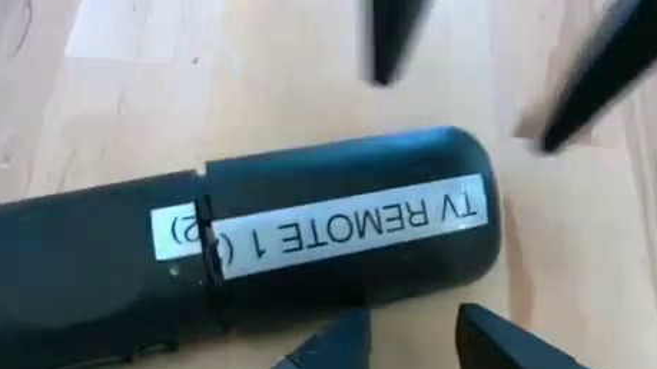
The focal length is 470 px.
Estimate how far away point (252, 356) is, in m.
0.113
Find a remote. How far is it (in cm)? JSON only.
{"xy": [203, 268], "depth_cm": 9.5}
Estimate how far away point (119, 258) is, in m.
0.093
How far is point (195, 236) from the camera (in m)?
0.095
